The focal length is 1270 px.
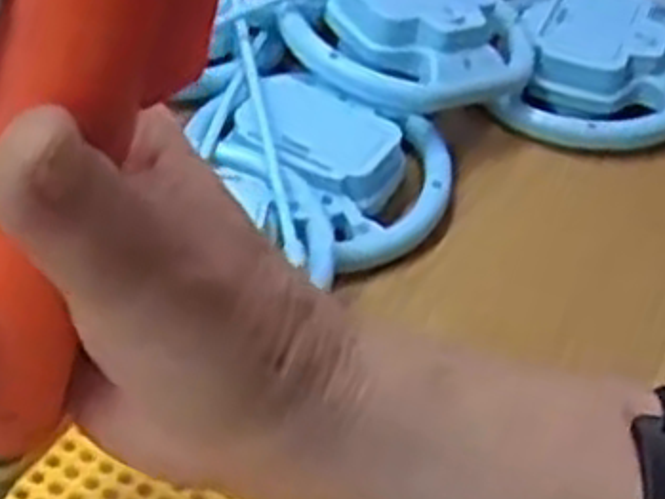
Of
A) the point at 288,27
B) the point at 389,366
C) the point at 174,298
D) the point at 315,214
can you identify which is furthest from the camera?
the point at 288,27

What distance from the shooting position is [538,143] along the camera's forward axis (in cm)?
53.2

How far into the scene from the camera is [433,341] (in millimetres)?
292

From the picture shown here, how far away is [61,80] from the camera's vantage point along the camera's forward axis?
22.2 centimetres

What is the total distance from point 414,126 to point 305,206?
0.248ft

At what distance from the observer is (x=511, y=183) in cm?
52.3

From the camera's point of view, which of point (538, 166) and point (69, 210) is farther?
point (538, 166)

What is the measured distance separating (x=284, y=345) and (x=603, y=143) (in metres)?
0.294

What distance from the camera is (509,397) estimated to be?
11.56 inches

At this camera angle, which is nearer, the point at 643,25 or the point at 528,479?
the point at 528,479

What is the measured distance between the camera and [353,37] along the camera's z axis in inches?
19.57

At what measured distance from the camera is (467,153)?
0.526 meters

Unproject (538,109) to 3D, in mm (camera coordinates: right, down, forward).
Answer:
(85, -58, 527)

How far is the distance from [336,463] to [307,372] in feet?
0.081

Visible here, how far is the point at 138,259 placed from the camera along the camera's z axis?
0.231 meters

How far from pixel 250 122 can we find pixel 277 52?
55 mm

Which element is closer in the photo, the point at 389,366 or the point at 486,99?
the point at 389,366

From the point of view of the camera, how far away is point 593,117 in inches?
20.93

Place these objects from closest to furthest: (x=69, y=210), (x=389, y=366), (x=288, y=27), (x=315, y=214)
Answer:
(x=69, y=210)
(x=389, y=366)
(x=315, y=214)
(x=288, y=27)

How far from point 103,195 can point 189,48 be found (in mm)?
34

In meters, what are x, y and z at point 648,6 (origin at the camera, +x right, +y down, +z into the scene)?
(0.140, -0.108, 0.568)

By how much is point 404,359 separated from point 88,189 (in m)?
0.099

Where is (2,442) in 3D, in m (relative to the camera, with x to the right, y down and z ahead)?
(-0.072, 0.042, 0.275)
